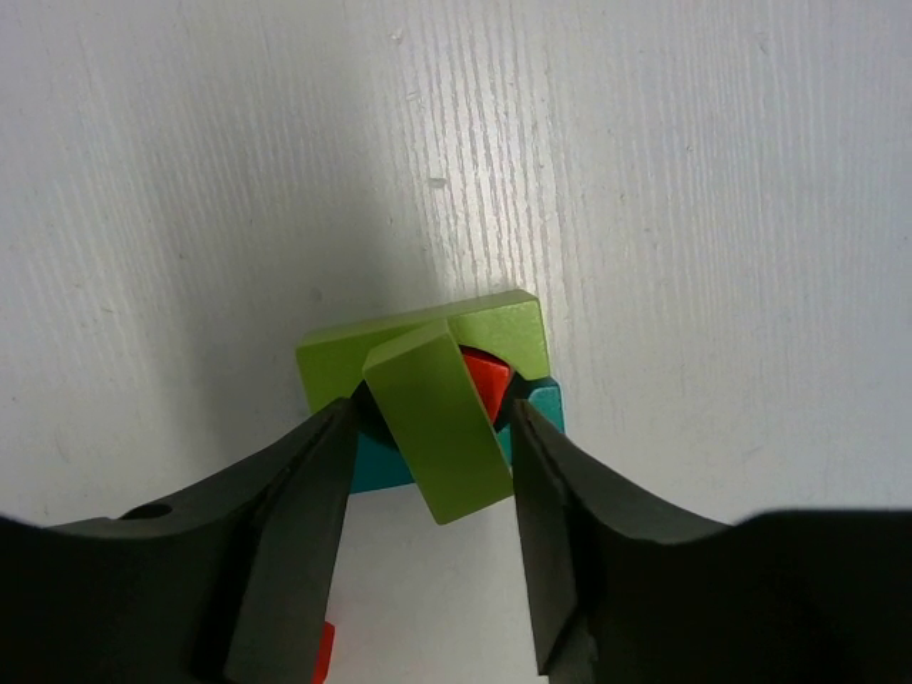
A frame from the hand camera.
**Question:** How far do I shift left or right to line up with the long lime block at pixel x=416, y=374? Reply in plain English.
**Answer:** It's 0.4 cm to the left.

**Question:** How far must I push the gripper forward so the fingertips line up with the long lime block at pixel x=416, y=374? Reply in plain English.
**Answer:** About 0.7 cm, forward only.

